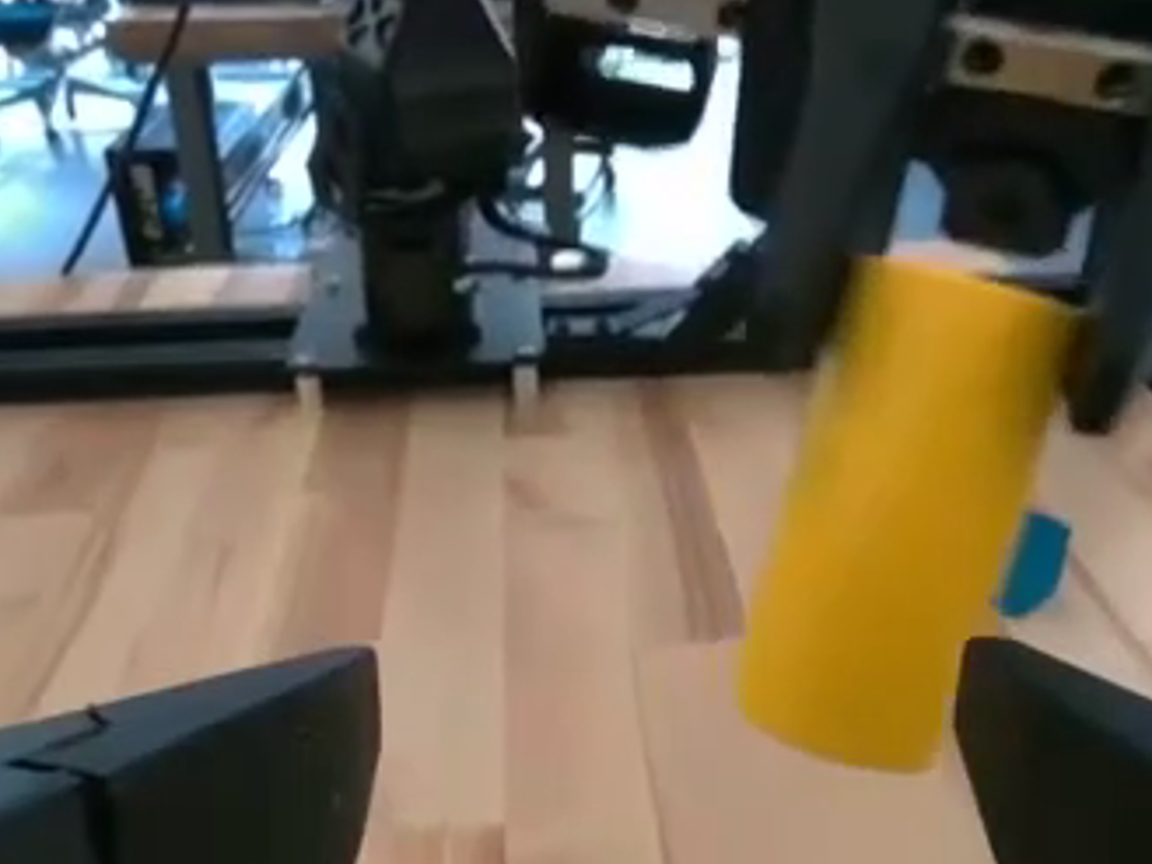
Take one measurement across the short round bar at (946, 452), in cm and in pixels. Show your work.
Actual size ≈ 6.0 cm
Opposite edges: (849, 763), (1001, 280)
Apparent size = √((1001 − 849)² + (763 − 280)²) = 506 px
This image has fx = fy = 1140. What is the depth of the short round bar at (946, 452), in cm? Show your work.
Depth = focal length × actual size ÷ apparent size = 1140 × 6.0 ÷ 506 = 13.5 cm
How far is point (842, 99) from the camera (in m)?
0.147
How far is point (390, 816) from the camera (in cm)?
33.3
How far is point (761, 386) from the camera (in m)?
0.576
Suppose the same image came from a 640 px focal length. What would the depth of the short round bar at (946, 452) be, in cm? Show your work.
Depth = focal length × actual size ÷ apparent size = 640 × 6.0 ÷ 506 = 7.6 cm
